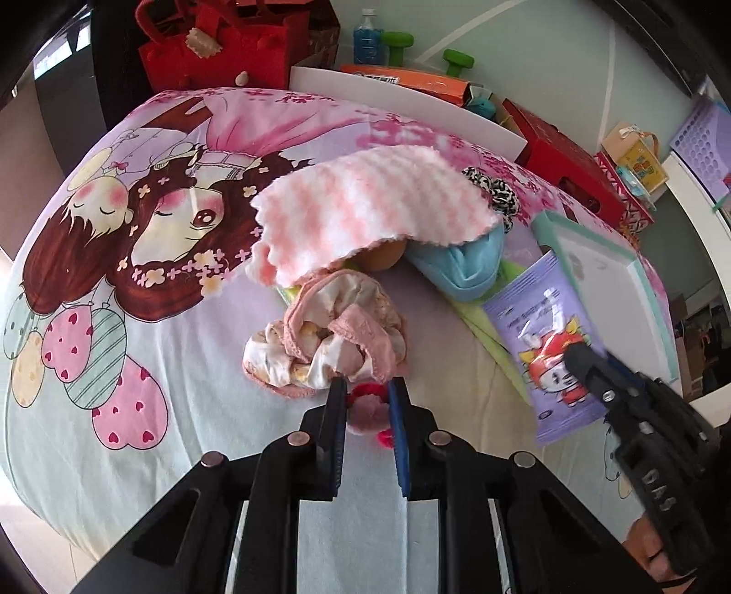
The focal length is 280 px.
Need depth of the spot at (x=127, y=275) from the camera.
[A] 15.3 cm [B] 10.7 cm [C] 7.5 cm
A
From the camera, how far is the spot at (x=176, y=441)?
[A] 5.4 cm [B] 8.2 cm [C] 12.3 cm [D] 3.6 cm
C
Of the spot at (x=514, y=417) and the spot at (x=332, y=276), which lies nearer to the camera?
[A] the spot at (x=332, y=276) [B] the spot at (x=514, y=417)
A
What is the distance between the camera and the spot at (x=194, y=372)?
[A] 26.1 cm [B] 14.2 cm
B
